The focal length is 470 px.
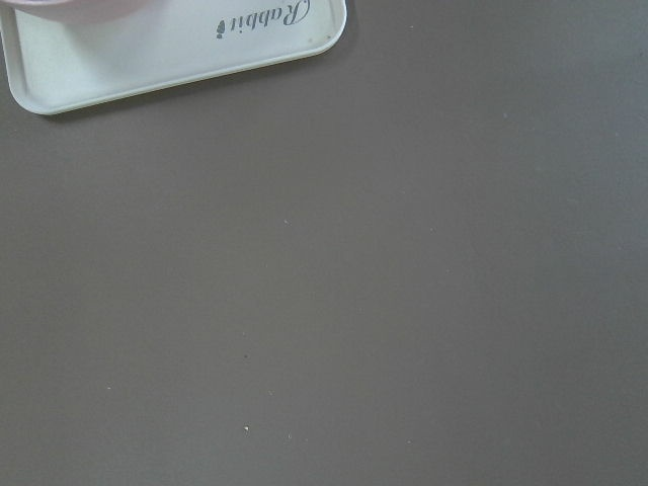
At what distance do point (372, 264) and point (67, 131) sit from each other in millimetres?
299

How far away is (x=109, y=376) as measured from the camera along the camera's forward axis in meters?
0.414

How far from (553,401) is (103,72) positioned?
483 mm

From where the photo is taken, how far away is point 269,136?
1.363 ft

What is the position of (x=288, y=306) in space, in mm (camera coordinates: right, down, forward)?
(-32, 52, 408)

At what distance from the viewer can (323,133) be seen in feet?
1.355

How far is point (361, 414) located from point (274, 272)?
0.142 m

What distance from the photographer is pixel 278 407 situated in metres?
0.405

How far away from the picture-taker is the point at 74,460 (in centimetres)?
41.2

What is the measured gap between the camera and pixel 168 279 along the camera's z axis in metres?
0.415

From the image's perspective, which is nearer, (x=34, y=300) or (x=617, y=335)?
(x=617, y=335)

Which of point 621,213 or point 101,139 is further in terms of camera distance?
point 101,139

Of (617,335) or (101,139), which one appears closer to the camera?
(617,335)

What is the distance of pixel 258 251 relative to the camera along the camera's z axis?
41.2 cm

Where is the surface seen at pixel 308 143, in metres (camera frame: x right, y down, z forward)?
(-0.014, -0.090, 0.413)

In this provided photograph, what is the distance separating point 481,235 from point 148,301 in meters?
0.295

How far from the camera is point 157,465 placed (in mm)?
408
